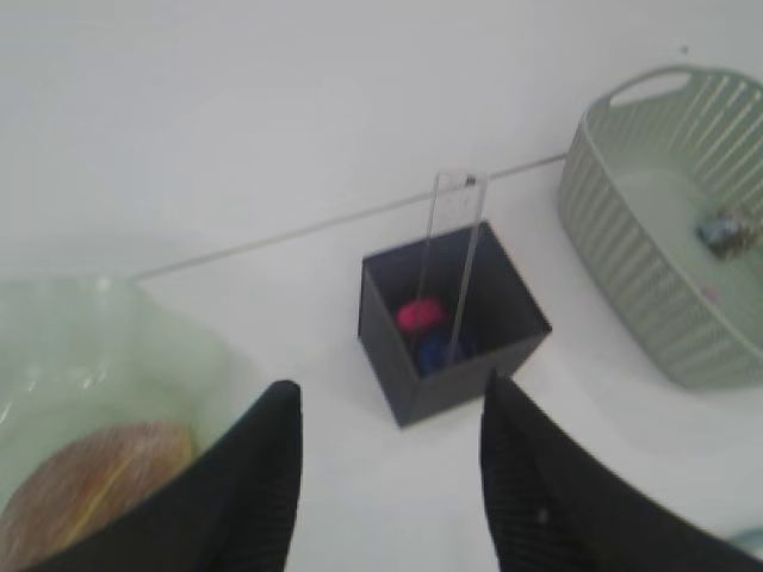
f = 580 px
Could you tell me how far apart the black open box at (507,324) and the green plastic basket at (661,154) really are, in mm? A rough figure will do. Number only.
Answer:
237
